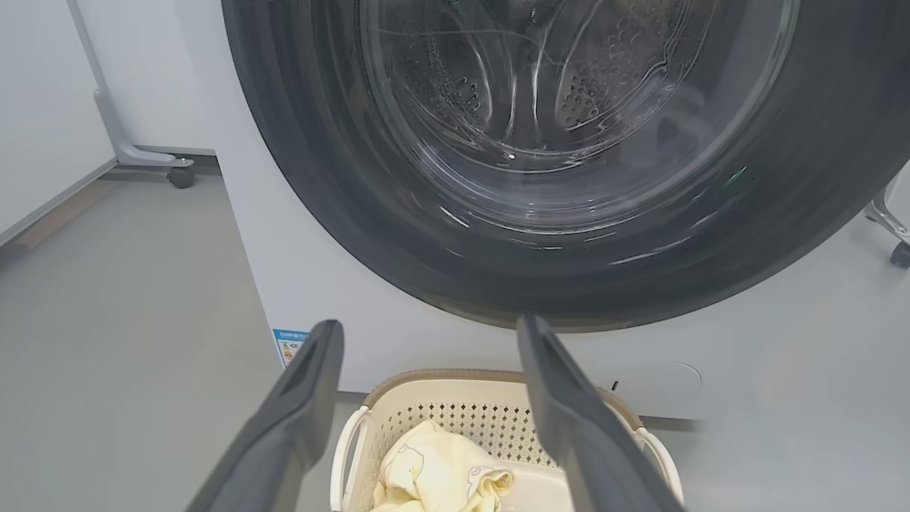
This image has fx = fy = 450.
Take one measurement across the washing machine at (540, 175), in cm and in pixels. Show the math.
Actual size ≈ 55.3 cm
Opposite edges: (223, 175), (894, 175)
Apparent size = 894 − 223 = 671 px
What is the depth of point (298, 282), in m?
0.510
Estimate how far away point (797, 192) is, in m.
0.334
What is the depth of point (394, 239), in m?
0.428
